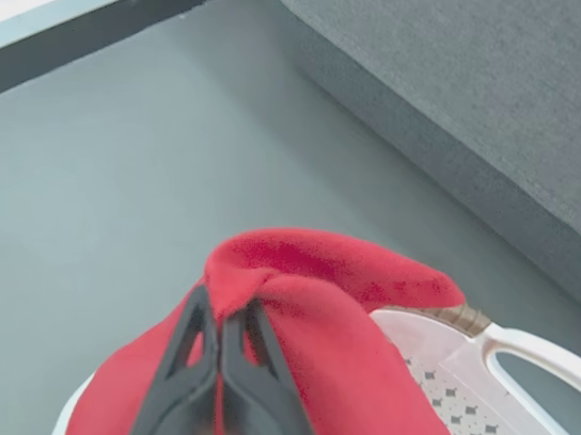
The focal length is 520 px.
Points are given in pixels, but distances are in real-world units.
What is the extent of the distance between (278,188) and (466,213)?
0.157m

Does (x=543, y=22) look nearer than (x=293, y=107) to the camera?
Yes

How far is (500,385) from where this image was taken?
244mm

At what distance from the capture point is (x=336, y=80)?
16.47 inches

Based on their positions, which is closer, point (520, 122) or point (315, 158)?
point (520, 122)

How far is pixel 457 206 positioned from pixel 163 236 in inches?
9.67

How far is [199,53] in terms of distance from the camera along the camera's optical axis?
512mm

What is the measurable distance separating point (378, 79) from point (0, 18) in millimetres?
295

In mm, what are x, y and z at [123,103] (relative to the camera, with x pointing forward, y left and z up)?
(460, 148, 102)

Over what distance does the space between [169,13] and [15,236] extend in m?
0.279

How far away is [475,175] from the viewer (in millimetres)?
368

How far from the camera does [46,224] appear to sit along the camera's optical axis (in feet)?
1.230

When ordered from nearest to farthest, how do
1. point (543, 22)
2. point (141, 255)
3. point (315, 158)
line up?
point (543, 22) < point (141, 255) < point (315, 158)

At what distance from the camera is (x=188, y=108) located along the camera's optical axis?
473 millimetres

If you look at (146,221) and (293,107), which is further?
(293,107)

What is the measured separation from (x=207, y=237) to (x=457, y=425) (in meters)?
0.222

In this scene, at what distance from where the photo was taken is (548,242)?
0.355 metres

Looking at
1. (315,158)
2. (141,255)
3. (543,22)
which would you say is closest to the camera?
(543,22)

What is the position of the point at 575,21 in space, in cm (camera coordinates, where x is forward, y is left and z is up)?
(28.2, -13.8, 9.5)

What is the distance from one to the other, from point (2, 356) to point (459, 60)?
34.3 centimetres

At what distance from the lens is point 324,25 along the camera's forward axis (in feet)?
1.288

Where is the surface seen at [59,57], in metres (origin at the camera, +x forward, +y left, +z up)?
(0.459, 0.207, 0.146)

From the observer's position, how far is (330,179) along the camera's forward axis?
459mm
